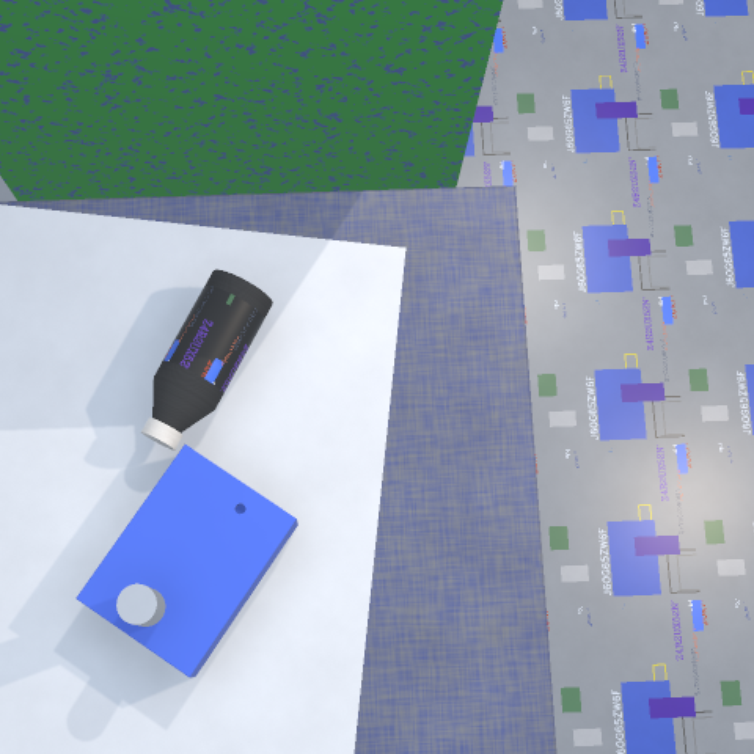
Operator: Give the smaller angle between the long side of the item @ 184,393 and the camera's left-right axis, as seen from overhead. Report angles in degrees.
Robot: around 63°
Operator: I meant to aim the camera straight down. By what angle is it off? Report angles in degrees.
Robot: around 13°
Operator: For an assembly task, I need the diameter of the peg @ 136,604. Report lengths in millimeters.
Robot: around 29 millimetres
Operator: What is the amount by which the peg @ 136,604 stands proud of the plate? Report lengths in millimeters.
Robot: around 46 millimetres
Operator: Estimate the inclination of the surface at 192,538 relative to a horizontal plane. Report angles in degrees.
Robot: around 0°
